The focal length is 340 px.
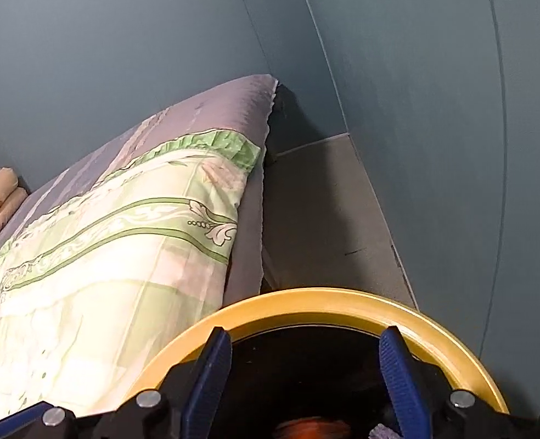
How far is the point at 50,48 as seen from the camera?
141.4 cm

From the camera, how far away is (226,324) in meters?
0.248

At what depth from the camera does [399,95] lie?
1.376ft

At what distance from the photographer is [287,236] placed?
1.211 metres

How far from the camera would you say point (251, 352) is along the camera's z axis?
0.835ft

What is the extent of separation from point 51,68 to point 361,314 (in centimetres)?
205.8

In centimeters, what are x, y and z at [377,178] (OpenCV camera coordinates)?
(33.2, -13.1, 100.8)

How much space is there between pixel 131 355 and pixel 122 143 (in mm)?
1354

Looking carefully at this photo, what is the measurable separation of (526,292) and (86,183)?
4.523 ft

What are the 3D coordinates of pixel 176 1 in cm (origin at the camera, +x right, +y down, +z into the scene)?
(-46.9, -103.8, 132.8)

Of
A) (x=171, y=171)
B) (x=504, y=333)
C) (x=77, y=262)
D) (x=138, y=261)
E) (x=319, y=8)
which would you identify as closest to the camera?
(x=504, y=333)

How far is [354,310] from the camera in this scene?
0.217 meters

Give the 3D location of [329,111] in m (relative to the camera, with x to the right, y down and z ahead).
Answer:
(0.292, -0.551, 1.642)

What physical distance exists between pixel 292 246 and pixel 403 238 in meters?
0.461

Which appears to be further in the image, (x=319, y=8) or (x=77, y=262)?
(x=319, y=8)

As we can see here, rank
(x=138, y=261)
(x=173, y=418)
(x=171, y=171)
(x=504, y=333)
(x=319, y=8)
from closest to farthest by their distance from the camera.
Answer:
(x=173, y=418) < (x=504, y=333) < (x=138, y=261) < (x=171, y=171) < (x=319, y=8)

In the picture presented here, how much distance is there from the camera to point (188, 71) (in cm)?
154.1

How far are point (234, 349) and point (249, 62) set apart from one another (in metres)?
1.530

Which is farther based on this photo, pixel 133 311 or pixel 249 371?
pixel 133 311

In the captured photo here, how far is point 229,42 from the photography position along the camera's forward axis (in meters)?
1.456

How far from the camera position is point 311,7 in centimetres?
132.1

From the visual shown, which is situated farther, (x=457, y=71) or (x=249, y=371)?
(x=249, y=371)

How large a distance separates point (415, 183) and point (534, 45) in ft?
1.326
